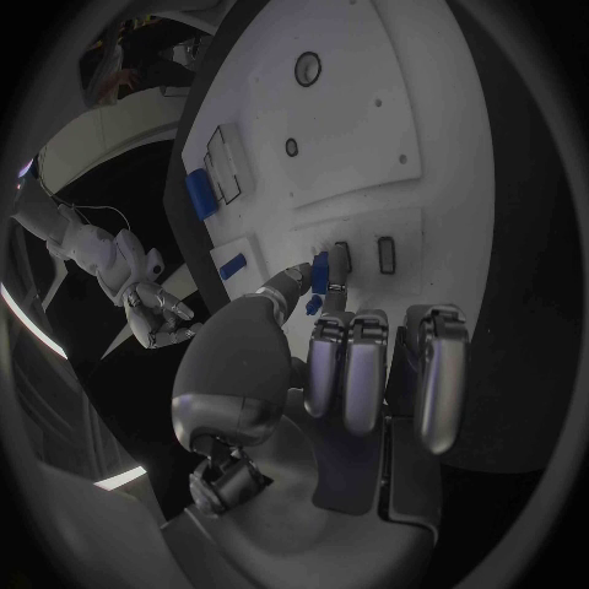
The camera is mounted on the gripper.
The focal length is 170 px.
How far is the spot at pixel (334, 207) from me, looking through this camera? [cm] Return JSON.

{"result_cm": 13.0}

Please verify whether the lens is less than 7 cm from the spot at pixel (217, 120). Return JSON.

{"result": false}

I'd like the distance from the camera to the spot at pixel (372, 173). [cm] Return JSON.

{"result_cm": 9.1}

